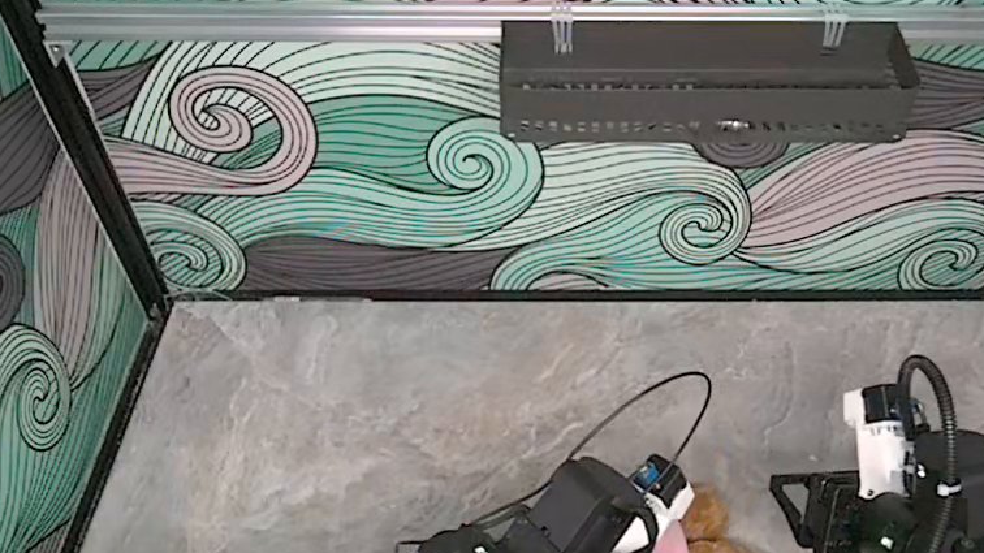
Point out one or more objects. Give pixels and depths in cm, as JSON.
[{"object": "back aluminium rail", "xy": [52, 21], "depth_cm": 96.0}]
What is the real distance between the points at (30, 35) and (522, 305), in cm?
61.2
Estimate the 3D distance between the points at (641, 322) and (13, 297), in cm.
70.3
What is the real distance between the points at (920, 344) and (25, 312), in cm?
103.2
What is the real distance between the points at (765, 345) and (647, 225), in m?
0.212
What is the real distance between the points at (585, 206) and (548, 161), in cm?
7.5
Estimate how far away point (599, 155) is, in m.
1.103
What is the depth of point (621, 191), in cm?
115.2
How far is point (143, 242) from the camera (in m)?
1.200
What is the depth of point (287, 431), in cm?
109.2
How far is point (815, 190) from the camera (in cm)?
115.7
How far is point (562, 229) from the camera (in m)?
1.197
